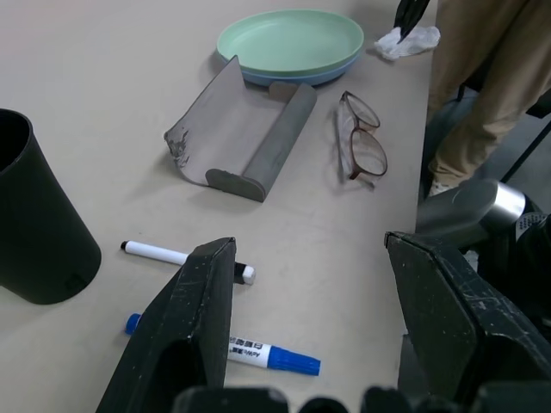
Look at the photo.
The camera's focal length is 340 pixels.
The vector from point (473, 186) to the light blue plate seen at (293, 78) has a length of 25.4 centimeters.
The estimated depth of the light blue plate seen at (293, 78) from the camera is 34.5 centimeters.
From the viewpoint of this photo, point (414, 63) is 40.1 centimeters away.
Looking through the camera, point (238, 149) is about 31.0 centimeters away.
